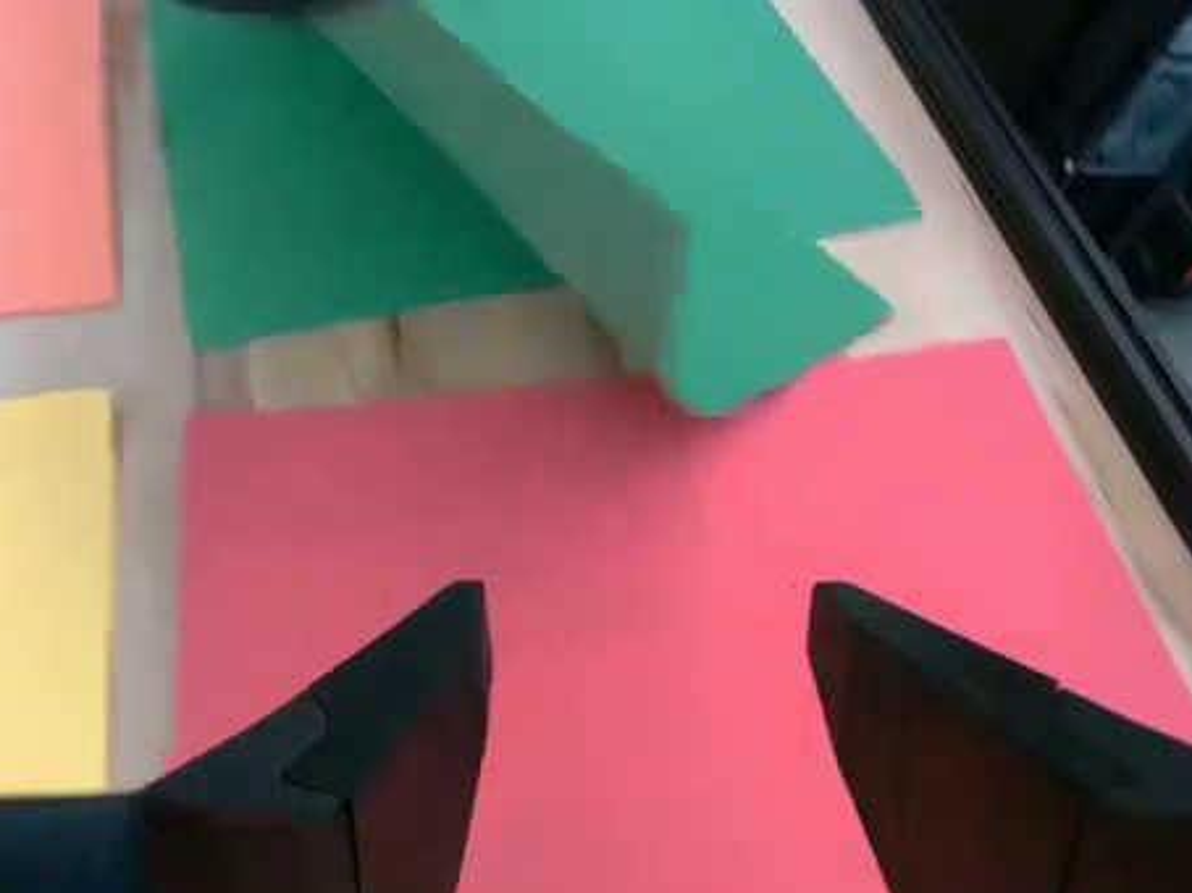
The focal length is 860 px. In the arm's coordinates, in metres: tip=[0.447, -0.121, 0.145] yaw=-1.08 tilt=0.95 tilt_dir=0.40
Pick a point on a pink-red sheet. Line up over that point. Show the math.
Pink-red sheet: at (639, 605)
Spot straight below the gripper: (546, 839)
Gap right in the image ~ 0.027 m
Gap up in the image ~ 0.070 m
Image right, in the arm's axes = (cos(yaw), sin(yaw)) = (cos(-1.08), sin(-1.08)) = (0.471, -0.882)
Image up, in the arm's axes = (-sin(yaw), cos(yaw)) = (0.882, 0.471)
Move = gap right * image right + gap up * image up = 0.027 * (0.471, -0.882) + 0.070 * (0.882, 0.471) = (0.074, 0.009) m
New position = tip + move = (0.447, -0.121) + (0.074, 0.009) = (0.521, -0.112) m
Length of the move = sqrt(0.074**2 + 0.009**2) = 0.075 m
Lined up before moving (within 0.02 m)? 0.075 >= 0.02, so no
